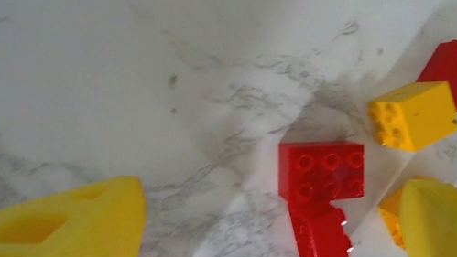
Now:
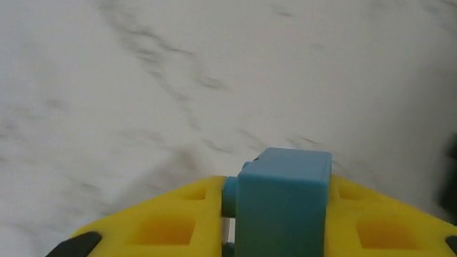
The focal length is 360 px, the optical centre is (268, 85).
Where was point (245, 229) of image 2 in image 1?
moved
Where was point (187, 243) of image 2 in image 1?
on the gripper
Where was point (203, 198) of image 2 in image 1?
on the gripper
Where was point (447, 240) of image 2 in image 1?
on the gripper
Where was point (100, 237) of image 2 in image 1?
on the gripper
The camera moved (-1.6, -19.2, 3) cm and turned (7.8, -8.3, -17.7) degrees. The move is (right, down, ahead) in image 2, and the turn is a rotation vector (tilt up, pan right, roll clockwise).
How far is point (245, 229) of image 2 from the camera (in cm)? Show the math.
Match in image 1: it moved, so can't triangulate
Depth ≈ 7.4 cm
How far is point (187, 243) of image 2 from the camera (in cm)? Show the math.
Match in image 1: it moves with the camera, so can't triangulate
Depth ≈ 6.5 cm
